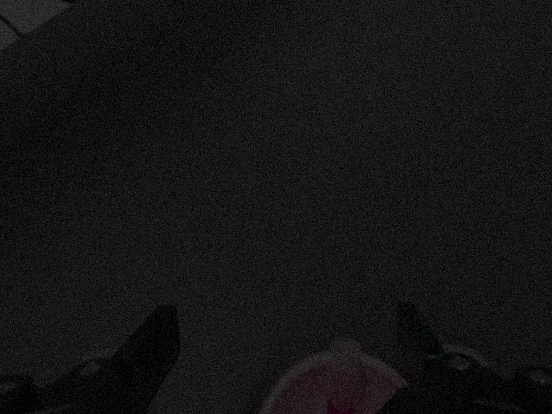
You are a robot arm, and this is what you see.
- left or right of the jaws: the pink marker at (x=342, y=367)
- The lateral correction needed for the pink marker at (x=342, y=367) is to the right.
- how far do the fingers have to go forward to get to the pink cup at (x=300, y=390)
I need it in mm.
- The forward distance from the fingertips along the gripper's pointing direction to the pink cup at (x=300, y=390) is 88mm.
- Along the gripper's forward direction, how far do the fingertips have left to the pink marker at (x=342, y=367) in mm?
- Along the gripper's pointing direction, the pink marker at (x=342, y=367) lies ahead of the fingertips by 73mm.
